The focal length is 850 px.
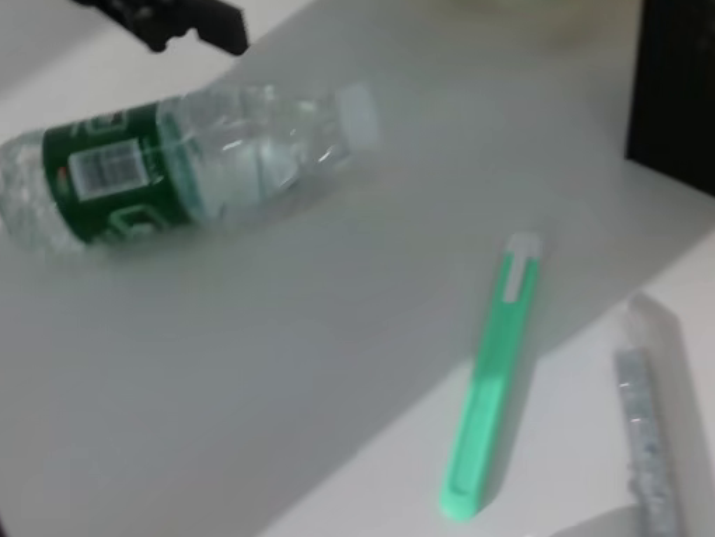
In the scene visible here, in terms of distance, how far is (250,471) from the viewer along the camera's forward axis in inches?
13.57

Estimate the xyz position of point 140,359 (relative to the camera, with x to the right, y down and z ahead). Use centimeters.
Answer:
(-9.7, 4.1, 38.3)

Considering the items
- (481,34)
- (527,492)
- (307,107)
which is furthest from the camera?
(481,34)

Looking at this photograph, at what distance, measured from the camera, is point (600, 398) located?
333mm

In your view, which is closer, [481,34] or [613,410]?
[613,410]

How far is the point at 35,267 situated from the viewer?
42.4 cm

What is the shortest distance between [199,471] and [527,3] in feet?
0.93

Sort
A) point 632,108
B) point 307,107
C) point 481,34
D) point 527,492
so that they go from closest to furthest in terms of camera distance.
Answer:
1. point 527,492
2. point 632,108
3. point 307,107
4. point 481,34

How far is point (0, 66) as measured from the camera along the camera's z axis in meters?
0.52

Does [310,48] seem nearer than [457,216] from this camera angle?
No

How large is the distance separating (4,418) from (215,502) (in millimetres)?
111

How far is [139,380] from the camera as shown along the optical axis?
0.38 metres

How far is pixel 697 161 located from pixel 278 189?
0.611ft

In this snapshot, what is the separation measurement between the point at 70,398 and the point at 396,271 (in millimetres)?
154

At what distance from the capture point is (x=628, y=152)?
38.5 cm

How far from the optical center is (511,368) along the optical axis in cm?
34.2

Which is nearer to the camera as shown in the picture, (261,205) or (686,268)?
(686,268)

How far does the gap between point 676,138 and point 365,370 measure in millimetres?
163

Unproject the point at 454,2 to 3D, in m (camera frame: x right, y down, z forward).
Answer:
(0.054, -0.148, 0.471)

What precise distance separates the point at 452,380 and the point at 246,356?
3.59 inches

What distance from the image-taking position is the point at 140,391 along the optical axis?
374 mm

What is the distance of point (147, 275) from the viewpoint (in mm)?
407

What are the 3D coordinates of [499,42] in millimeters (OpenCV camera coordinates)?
(75, -119, 448)
